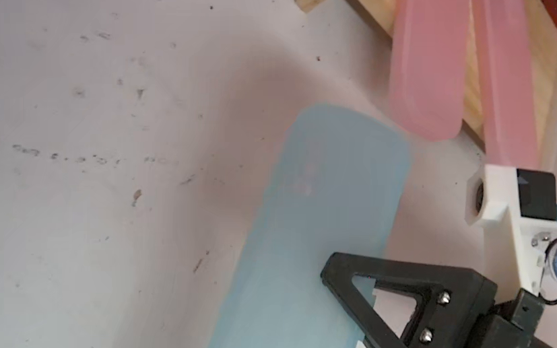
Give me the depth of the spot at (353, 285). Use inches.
9.2 in.
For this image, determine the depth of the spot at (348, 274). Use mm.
The depth is 235 mm.
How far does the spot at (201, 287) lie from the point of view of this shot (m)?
Roughly 0.311 m.
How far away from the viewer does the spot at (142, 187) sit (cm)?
It's roughly 30.5 cm from the lens.
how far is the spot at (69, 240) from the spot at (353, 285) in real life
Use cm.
Estimated: 16.4 cm.
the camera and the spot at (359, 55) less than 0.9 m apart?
Yes
